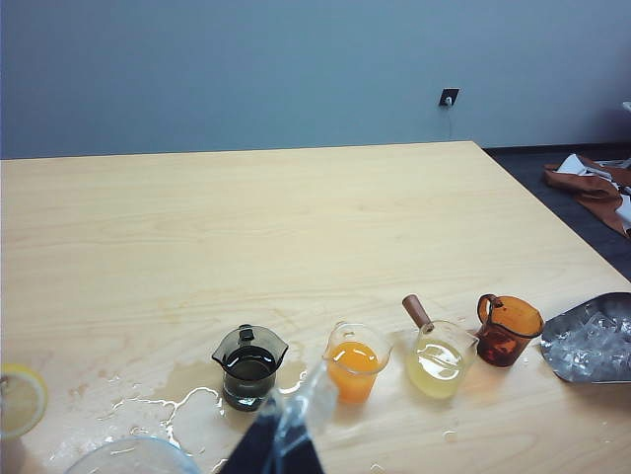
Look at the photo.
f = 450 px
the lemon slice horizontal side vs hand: Left.
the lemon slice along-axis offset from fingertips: 150 millimeters.
